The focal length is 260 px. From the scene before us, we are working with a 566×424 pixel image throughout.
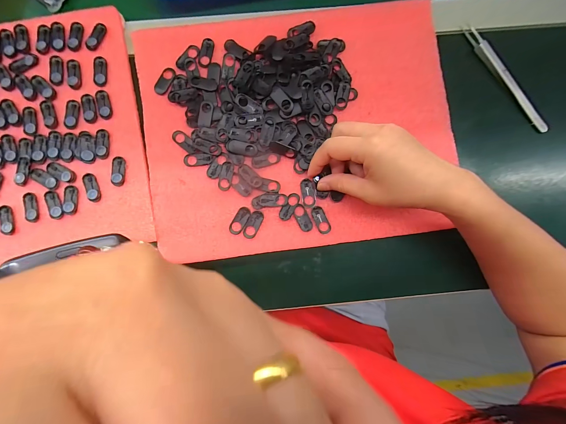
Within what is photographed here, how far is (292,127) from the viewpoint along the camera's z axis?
279 millimetres

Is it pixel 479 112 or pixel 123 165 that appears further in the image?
pixel 479 112

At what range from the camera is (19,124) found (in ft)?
0.918

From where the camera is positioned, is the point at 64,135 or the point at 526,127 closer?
the point at 64,135

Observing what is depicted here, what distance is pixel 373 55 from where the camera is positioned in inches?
11.60

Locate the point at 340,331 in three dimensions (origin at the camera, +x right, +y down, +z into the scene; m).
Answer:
(0.086, 0.178, 0.384)

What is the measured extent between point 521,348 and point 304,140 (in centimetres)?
32.5

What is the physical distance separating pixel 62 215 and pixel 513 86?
1.715ft

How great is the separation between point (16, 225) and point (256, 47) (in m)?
0.321

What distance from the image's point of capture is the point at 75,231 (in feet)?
0.906

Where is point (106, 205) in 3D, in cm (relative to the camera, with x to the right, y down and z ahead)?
(-19.0, -0.7, 27.8)

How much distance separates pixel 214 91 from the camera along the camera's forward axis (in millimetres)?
284

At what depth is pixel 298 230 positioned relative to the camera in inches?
11.13

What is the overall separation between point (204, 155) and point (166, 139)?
46mm

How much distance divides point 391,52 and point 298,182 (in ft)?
0.601

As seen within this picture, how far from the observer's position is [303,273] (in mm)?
289

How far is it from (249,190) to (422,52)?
252mm

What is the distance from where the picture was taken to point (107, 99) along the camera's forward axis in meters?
0.284

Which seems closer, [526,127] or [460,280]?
[460,280]

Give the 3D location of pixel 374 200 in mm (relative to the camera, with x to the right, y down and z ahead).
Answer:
(85, -11, 240)

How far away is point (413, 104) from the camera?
0.294 m
